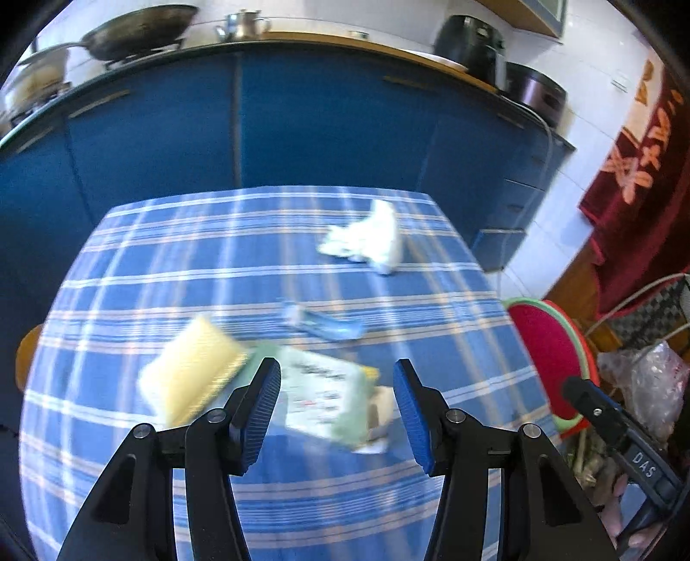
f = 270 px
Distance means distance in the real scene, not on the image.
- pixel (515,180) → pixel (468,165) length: 28.1 cm
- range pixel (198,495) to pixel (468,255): 36.5 cm
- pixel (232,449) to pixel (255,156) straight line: 54.5 cm
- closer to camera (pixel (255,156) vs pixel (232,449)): Pixel (232,449)
